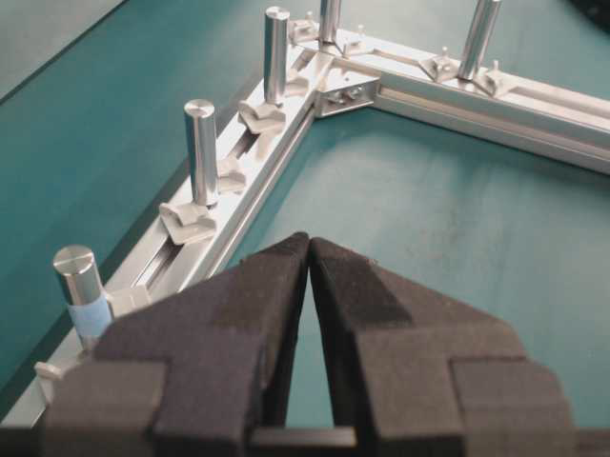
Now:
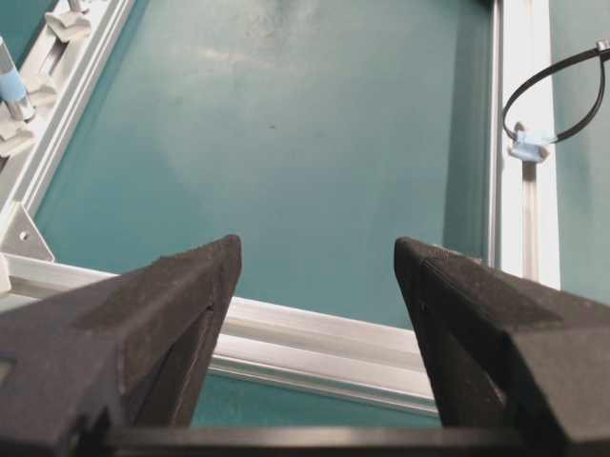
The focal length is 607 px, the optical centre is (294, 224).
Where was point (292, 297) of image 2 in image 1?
out of view
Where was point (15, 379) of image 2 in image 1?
on the gripper
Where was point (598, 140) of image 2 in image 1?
out of view
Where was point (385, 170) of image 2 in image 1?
out of view
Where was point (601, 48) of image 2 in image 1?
out of view
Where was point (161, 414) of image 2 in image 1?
on the gripper
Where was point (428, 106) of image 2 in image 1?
out of view
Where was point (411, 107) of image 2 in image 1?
out of view
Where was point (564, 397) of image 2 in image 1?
on the gripper
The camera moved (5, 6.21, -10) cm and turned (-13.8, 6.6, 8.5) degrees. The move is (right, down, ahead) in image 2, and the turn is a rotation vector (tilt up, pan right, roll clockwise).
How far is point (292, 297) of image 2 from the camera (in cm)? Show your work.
In image 1: out of view, so can't triangulate
Estimated depth ≈ 31.2 cm
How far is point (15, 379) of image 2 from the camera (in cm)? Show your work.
In image 1: it moves with the camera, so can't triangulate
Estimated depth ≈ 8.7 cm
